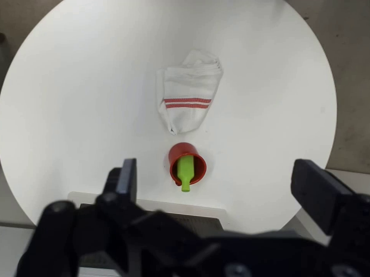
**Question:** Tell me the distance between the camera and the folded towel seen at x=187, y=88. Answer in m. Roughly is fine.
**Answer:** ~0.68 meters.

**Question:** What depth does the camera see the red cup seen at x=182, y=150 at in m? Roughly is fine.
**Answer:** ~0.72 meters.

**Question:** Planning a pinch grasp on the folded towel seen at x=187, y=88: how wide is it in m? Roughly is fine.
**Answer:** ~0.18 meters.

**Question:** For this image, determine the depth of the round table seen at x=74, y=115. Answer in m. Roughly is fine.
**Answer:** ~0.72 meters.

